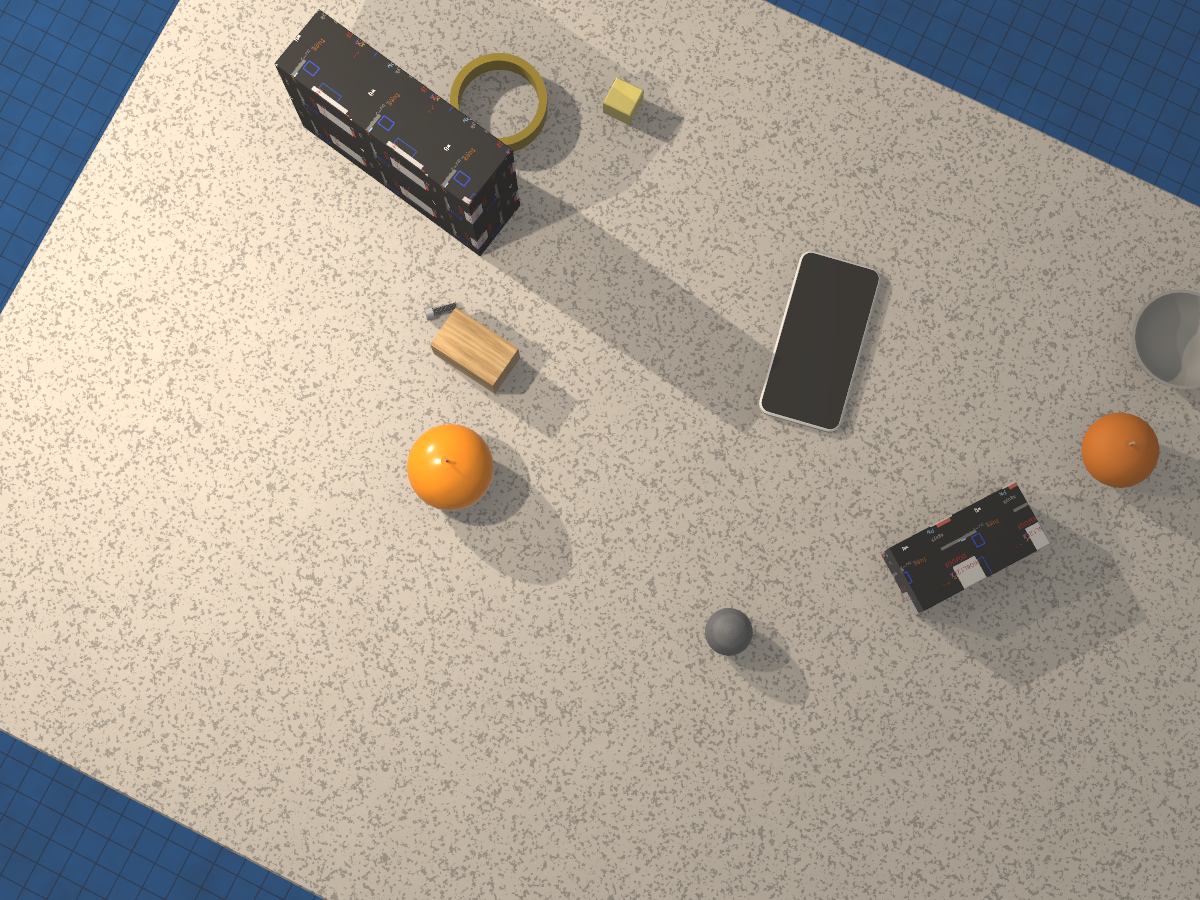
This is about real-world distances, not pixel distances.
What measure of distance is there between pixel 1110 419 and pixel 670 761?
1.640ft

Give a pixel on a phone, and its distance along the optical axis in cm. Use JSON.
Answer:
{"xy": [819, 341], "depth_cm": 170.3}

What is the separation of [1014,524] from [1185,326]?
0.265 m

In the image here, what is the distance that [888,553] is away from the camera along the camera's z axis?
5.395 ft

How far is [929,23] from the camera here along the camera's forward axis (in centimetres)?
268.9

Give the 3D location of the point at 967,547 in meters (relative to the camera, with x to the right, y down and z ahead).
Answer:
(0.326, 0.086, 1.629)

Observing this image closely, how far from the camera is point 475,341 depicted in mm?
1668

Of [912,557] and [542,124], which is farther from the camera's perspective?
[542,124]

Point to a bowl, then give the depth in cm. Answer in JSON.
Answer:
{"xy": [1170, 338], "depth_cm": 170.9}

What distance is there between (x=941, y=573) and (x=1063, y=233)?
356mm

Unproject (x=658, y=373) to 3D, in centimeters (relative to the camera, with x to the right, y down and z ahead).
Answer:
(5.4, -7.1, 170.6)

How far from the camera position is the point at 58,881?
248.7 cm

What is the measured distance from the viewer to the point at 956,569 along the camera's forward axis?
1.626 m

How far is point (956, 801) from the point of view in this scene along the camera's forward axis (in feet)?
5.393

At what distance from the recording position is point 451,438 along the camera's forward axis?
1.627 meters

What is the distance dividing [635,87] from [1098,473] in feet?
1.816

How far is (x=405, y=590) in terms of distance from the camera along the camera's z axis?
65.85 inches
